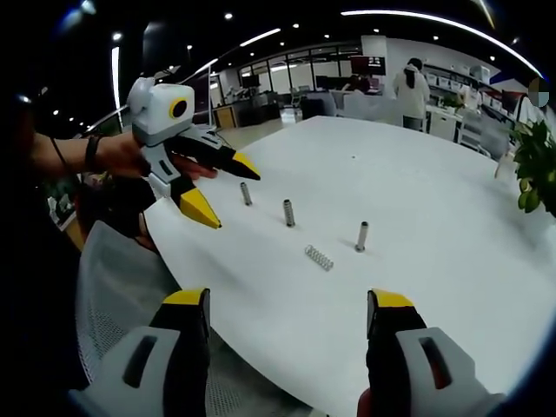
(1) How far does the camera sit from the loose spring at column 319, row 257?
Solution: 0.286 m.
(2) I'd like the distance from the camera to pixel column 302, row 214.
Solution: 0.377 m.
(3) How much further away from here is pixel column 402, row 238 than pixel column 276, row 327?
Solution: 0.075 m.
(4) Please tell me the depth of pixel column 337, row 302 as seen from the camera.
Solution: 0.223 m.
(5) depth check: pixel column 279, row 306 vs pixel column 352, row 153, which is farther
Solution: Pixel column 352, row 153.
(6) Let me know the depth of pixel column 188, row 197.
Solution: 0.163 m.
